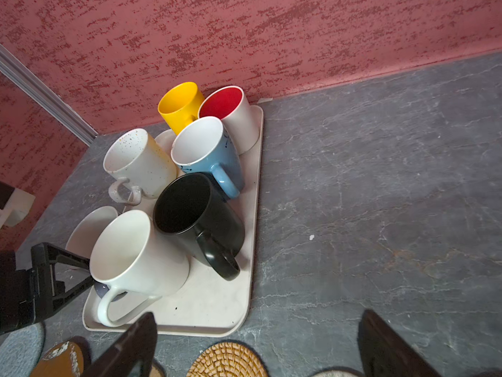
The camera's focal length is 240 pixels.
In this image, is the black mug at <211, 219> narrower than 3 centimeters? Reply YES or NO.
NO
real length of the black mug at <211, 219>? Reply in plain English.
My estimate is 12 centimeters.
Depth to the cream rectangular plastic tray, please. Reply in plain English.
30 centimeters, roughly.
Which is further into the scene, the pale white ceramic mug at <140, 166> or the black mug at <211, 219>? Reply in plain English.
The pale white ceramic mug, I'd say.
